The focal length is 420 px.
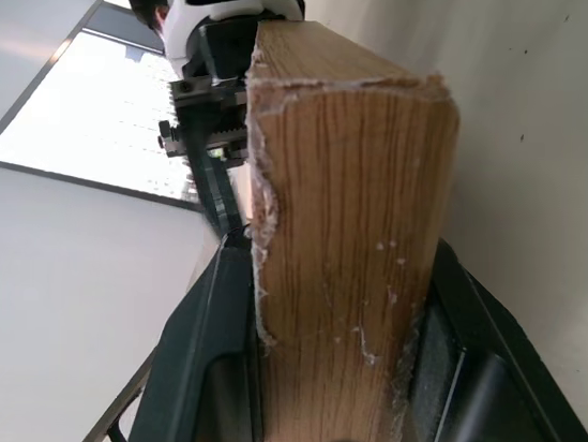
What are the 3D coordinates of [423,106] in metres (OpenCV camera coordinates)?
(0.018, -0.016, 0.058)

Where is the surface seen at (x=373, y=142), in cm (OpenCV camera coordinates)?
(1.1, -1.1, 5.8)

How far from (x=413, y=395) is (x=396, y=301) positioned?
0.021m

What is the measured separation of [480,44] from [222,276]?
0.401 feet

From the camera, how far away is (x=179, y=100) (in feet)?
0.533

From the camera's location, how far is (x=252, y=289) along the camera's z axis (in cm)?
7.2

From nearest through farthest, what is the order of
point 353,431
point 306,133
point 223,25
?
1. point 306,133
2. point 353,431
3. point 223,25

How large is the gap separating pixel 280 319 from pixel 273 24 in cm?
13.9

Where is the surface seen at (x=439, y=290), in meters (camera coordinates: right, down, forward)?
(0.024, 0.011, 0.070)

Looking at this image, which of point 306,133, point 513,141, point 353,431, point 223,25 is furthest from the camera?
point 223,25

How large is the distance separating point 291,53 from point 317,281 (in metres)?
0.045

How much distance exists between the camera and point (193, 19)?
16.2 centimetres

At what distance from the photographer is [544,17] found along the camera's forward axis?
11.6 centimetres

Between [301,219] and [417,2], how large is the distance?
0.174m

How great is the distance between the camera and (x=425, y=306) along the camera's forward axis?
7.0cm

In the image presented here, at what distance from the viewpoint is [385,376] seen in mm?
74

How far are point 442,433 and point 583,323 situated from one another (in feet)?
0.142

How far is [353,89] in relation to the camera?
0.057 metres

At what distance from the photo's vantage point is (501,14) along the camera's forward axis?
0.436ft

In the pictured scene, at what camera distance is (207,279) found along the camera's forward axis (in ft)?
0.245

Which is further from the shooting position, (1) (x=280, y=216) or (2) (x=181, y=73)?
(2) (x=181, y=73)

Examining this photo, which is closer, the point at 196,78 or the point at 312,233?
the point at 312,233

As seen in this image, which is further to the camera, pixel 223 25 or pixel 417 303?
pixel 223 25
